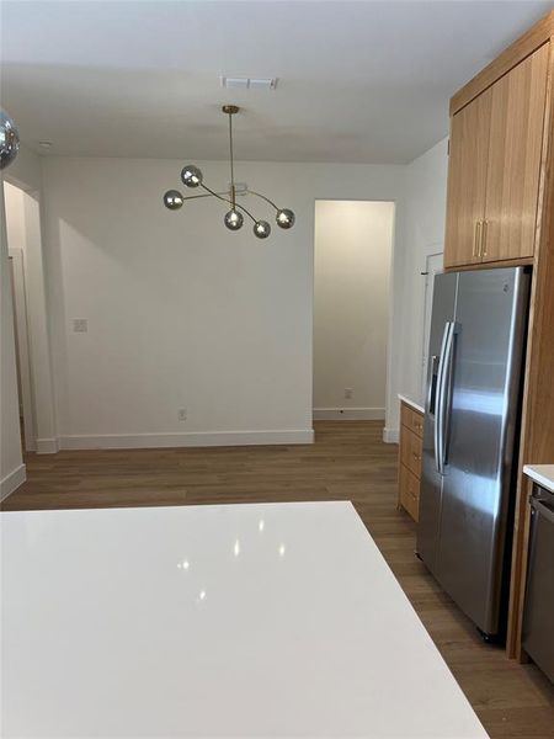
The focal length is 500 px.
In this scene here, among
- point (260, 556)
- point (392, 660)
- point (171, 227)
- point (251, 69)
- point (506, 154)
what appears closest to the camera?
point (392, 660)

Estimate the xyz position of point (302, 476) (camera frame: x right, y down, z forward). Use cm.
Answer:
(23, 96, 450)

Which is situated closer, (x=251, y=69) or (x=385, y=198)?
(x=251, y=69)

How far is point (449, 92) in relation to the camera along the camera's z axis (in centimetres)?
319

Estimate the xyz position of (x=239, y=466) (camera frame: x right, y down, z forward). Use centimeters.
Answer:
(-36, 92, 475)

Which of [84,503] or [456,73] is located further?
[84,503]

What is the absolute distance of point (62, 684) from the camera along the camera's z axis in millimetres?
858

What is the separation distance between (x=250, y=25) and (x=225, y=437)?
12.6 ft

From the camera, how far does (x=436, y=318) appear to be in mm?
2695

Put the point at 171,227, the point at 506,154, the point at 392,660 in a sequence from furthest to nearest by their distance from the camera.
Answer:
the point at 171,227, the point at 506,154, the point at 392,660

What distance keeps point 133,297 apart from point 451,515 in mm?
3794

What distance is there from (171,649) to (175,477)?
3.63m

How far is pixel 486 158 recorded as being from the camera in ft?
7.71

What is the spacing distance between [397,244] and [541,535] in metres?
3.77

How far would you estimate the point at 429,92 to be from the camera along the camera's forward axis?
3184 mm

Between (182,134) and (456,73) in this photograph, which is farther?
(182,134)

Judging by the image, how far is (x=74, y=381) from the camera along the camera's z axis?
5199 millimetres

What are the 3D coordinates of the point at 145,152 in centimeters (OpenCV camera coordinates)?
(-122, -203, 467)

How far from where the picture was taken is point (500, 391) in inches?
84.1

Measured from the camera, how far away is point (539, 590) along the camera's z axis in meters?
2.02

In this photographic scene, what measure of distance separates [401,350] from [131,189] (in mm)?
3233

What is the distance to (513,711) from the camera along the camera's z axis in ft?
6.40

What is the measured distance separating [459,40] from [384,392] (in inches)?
178
